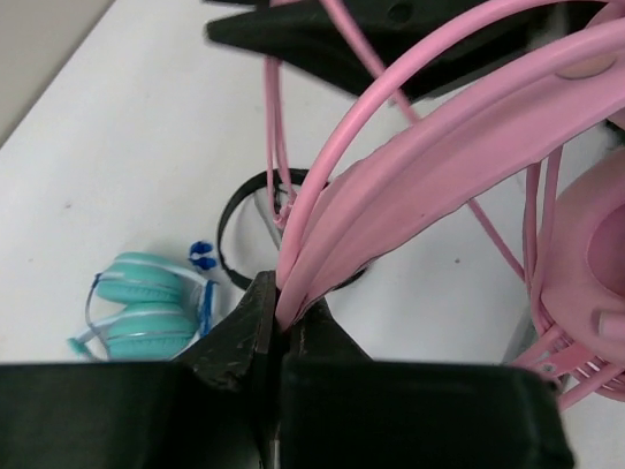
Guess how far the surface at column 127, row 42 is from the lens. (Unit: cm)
about 65.0 cm

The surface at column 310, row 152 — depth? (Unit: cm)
about 57.0 cm

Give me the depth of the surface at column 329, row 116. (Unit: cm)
about 58.1 cm

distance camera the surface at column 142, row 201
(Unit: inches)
about 22.7 in

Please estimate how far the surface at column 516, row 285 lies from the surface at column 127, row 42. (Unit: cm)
about 61.5 cm

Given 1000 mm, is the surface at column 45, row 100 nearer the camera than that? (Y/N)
Y

